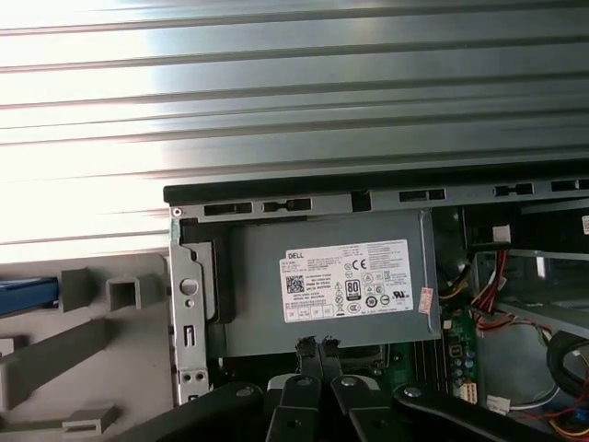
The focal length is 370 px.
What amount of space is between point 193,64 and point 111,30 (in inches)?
3.65

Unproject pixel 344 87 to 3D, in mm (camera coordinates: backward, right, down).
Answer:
(-378, 52, -143)

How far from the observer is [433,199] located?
210 millimetres

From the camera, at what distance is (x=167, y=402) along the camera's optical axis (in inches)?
14.03

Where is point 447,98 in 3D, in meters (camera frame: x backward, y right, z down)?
(-0.381, 0.162, -0.134)

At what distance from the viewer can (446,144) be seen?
0.379 metres

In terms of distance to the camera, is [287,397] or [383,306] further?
[383,306]

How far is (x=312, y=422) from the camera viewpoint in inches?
3.57

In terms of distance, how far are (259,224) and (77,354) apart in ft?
0.729

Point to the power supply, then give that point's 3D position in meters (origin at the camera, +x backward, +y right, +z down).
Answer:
(323, 276), at (-0.215, 0.017, 0.030)

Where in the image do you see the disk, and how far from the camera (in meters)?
(28, 294), 0.287 meters

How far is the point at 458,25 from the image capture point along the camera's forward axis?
38.5 centimetres

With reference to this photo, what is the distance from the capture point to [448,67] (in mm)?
382

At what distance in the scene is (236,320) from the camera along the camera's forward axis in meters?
0.212

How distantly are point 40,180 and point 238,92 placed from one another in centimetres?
22.1

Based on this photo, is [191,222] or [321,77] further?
[321,77]

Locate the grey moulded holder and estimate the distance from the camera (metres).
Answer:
(84, 340), 0.321 metres

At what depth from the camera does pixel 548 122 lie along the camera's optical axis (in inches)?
15.12

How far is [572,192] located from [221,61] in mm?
327

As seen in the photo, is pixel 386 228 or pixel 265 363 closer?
pixel 386 228
